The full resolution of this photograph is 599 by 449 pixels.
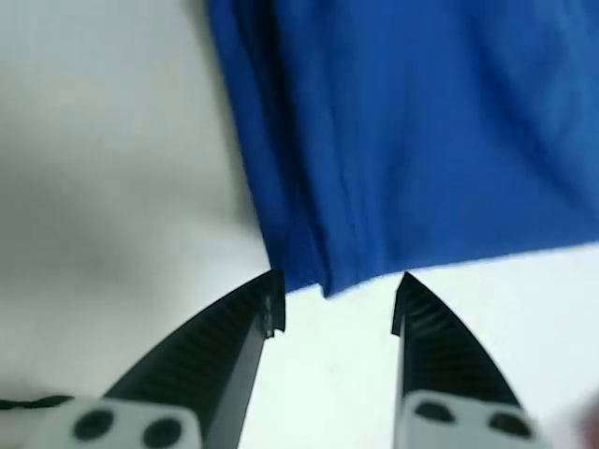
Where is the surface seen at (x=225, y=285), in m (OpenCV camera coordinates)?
(-0.027, 0.020, 0.136)

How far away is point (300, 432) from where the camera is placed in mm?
158

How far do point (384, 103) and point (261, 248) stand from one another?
57 mm

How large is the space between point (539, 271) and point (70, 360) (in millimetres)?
161

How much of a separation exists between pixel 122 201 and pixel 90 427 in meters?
0.07

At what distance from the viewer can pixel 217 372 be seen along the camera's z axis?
0.287ft

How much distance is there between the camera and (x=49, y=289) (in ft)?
0.43

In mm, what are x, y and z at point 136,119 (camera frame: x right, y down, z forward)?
(-48, -29, 118)

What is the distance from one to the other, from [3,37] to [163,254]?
0.07 m

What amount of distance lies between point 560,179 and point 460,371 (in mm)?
70

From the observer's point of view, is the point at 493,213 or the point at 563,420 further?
the point at 563,420

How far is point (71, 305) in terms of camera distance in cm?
13.2

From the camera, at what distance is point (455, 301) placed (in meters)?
0.15

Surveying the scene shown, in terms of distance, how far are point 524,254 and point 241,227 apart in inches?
3.78

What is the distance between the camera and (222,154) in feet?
0.40

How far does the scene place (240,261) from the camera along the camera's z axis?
5.29 inches

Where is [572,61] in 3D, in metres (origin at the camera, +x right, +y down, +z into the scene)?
(0.069, -0.043, 0.111)

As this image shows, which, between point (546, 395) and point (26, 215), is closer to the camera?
point (26, 215)

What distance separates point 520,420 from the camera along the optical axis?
0.07 metres

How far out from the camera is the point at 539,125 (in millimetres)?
117

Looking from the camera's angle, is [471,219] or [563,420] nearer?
[471,219]
